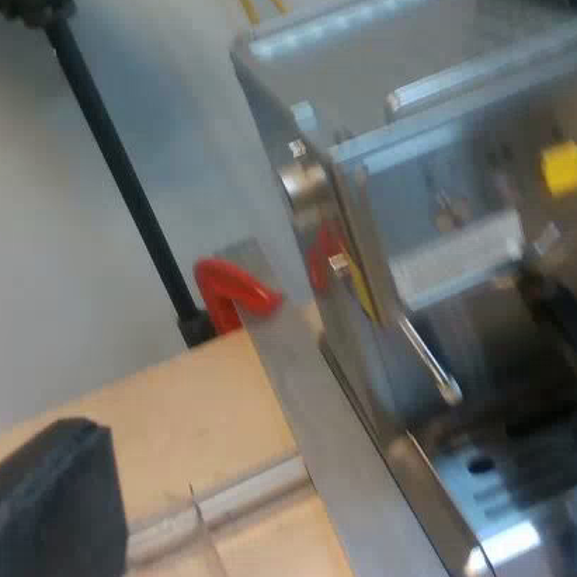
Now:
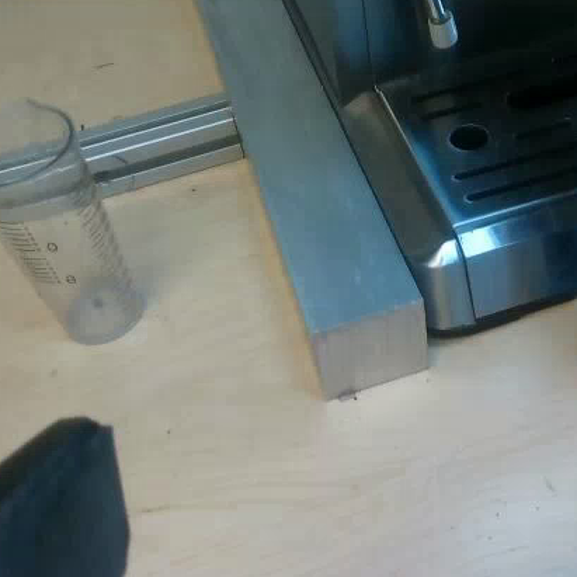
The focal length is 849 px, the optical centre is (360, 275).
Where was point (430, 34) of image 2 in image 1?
[441, 393]
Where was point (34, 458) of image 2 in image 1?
on the gripper
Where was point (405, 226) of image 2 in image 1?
[443, 543]
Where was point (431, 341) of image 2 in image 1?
out of view
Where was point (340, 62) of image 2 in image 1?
[379, 419]
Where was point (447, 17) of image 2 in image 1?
[450, 383]
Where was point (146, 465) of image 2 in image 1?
out of view
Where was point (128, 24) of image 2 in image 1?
[217, 395]
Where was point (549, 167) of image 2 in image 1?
[542, 482]
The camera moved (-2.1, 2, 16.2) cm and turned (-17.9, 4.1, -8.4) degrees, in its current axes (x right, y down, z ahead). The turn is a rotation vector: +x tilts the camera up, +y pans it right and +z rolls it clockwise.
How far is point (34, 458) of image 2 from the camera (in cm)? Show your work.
In image 1: it moves with the camera, so can't triangulate
Depth: about 10.2 cm
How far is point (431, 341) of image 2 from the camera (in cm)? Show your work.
In image 1: out of view, so can't triangulate
Depth: about 40.5 cm
